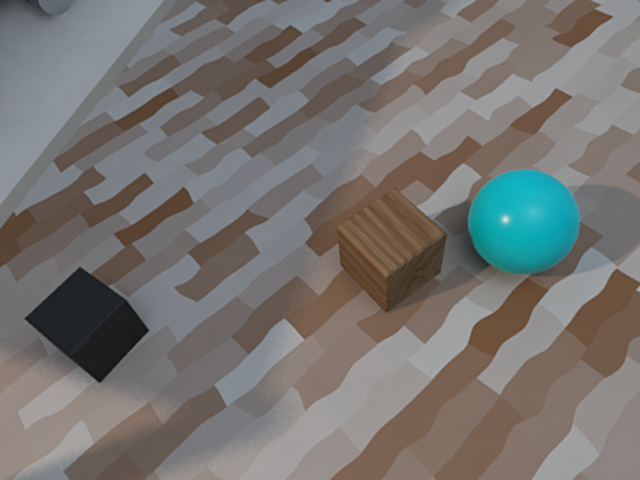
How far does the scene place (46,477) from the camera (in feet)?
0.748

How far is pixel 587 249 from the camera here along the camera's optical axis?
26.6 centimetres

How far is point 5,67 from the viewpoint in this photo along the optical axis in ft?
1.223

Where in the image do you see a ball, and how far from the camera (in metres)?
(523, 221), 0.229 metres

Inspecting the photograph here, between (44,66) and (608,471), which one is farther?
(44,66)

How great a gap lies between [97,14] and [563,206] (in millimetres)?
338

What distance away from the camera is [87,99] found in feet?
1.146

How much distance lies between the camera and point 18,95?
0.355m

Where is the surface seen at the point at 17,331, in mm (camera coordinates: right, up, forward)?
(-143, -43, 268)

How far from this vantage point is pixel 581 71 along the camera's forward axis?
0.336 m

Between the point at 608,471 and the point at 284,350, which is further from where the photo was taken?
the point at 284,350

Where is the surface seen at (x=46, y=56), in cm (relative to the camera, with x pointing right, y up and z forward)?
(-18.1, 12.1, 37.6)

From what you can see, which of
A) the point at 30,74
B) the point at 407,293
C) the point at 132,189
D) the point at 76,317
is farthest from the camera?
the point at 30,74

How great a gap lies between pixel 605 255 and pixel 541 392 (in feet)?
0.253

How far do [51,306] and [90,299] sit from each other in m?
0.017

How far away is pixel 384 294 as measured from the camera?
24.4cm

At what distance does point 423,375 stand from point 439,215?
0.279 feet

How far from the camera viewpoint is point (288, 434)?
22.9 cm
